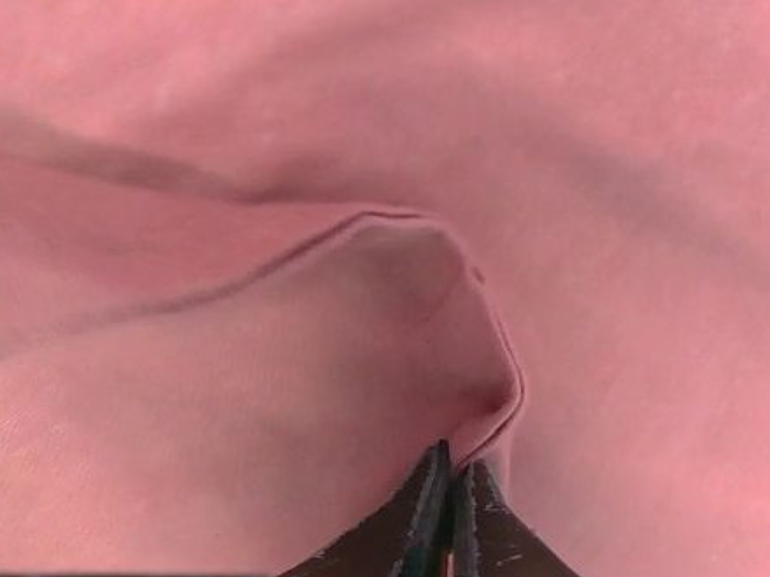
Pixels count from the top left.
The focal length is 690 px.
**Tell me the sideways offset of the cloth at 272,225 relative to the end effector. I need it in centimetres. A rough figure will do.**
Left by 4 cm.

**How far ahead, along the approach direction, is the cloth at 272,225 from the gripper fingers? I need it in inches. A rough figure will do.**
1 in.

